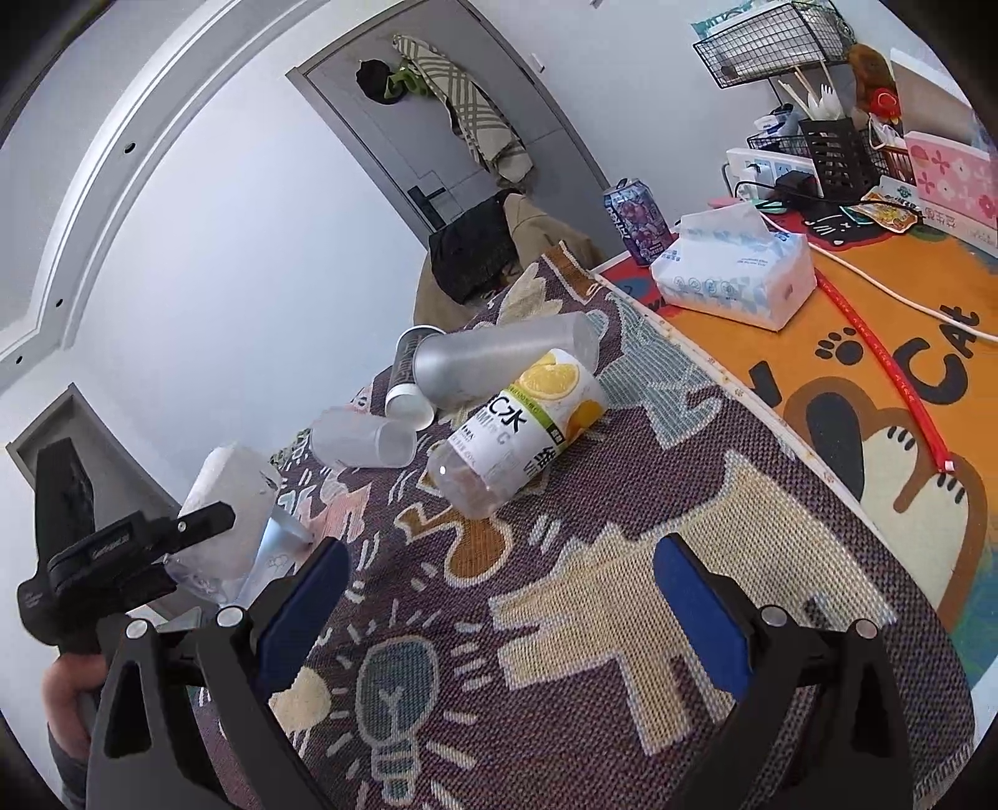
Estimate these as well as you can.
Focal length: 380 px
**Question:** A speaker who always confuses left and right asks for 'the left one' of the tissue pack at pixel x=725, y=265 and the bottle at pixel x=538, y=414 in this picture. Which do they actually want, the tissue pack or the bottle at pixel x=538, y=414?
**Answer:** the tissue pack

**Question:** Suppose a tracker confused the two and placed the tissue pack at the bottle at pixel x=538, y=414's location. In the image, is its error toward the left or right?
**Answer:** left

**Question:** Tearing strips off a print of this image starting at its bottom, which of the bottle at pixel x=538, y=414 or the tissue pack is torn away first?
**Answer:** the bottle

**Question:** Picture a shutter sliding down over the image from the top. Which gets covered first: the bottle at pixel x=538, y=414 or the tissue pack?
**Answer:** the tissue pack

